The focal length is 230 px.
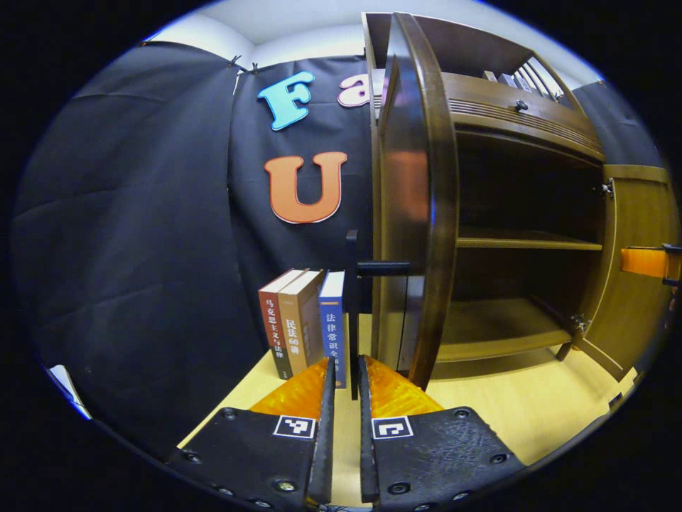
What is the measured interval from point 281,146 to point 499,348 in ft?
3.259

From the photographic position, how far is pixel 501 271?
58.5cm

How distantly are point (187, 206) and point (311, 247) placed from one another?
47.5 centimetres

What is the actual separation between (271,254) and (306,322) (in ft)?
1.599

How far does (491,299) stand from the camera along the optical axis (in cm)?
62.2

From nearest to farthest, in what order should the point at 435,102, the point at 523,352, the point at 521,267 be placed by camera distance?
the point at 435,102 → the point at 523,352 → the point at 521,267

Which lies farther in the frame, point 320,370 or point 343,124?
point 343,124

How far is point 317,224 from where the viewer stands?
814 millimetres

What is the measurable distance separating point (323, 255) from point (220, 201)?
1.432 ft

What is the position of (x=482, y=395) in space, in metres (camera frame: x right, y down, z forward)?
(0.308, 0.356, 0.342)

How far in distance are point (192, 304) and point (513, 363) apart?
0.974m

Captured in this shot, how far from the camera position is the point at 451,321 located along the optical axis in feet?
1.730

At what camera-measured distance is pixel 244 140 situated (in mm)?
707

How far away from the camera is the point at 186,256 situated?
58.6 cm

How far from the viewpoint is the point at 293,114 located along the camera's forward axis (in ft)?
2.344

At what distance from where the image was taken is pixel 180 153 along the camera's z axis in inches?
20.01

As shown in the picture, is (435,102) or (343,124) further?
(343,124)

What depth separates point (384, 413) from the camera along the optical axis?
6.7cm

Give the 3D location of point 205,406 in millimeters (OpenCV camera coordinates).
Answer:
(-533, 642, 563)

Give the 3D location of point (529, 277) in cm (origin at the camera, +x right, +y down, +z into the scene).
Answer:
(63.8, 8.2, 57.4)

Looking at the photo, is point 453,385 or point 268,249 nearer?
point 453,385

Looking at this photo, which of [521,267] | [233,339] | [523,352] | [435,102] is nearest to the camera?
[435,102]

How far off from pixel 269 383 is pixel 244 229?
62.5cm
